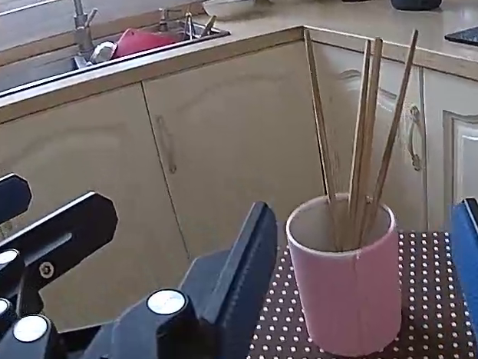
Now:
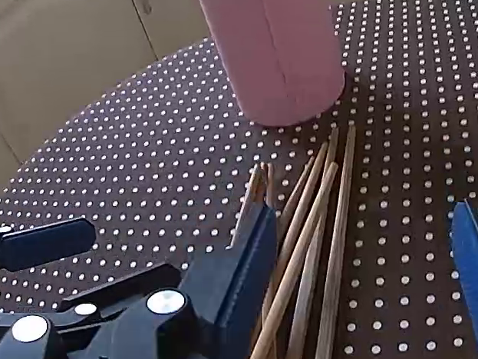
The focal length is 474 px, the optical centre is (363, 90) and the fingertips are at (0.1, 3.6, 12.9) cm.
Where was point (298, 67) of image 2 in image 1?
[371, 318]
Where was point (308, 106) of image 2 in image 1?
[373, 342]
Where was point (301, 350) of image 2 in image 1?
out of view
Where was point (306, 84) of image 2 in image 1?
[374, 329]
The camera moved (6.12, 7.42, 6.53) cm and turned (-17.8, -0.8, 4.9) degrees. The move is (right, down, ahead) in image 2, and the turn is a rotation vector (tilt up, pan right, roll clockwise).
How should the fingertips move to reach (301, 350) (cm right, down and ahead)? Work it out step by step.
In image 1: out of view, so can't triangulate
Depth ≈ 18.1 cm
Right of the camera ≈ -2.7 cm
Down from the camera ≈ 11.2 cm
Offset = (right, down, depth) − fingertips = (-2.7, 11.2, 18.1) − (0.1, 3.6, 12.9) = (-2.8, 7.6, 5.2) cm
Between the fingers? no
